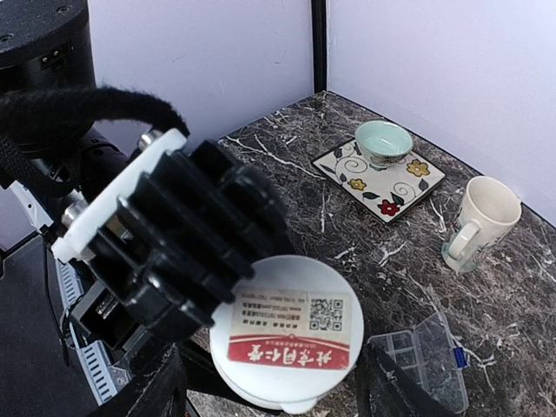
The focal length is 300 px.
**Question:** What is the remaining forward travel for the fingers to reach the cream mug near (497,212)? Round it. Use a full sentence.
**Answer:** In the pointing direction, the distance still to close between the jaws and the cream mug near (497,212) is 0.26 m.

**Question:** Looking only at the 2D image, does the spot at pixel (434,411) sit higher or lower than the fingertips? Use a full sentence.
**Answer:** The spot at pixel (434,411) is lower in the 2D image.

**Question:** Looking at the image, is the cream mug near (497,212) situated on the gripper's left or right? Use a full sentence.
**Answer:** In the photo, the cream mug near (497,212) is found to the right of the gripper.

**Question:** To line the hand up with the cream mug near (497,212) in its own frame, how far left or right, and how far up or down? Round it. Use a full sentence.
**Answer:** It's 0.34 m to the right and 0.07 m down in the gripper's frame.

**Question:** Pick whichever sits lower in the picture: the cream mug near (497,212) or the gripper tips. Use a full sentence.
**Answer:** In the picture, the gripper tips appear lower than the cream mug near (497,212).

